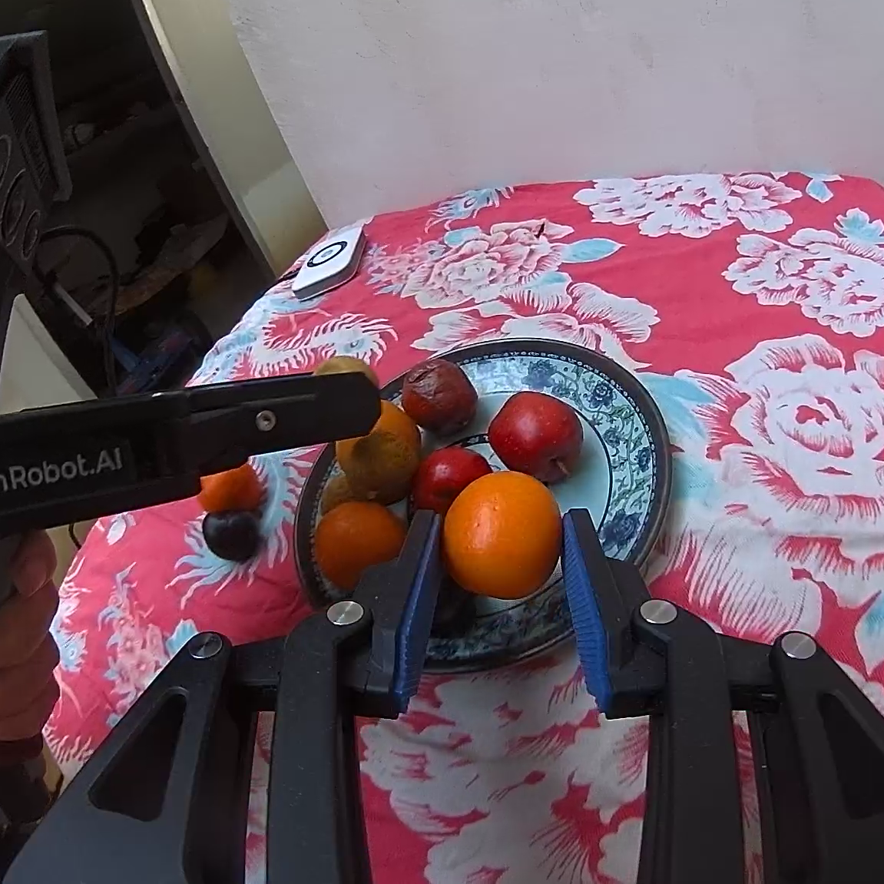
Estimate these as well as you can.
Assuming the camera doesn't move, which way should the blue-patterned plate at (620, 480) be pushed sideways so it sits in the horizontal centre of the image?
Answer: left
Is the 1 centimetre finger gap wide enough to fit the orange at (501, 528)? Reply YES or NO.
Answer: NO
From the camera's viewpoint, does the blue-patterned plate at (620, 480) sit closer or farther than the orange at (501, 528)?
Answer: farther
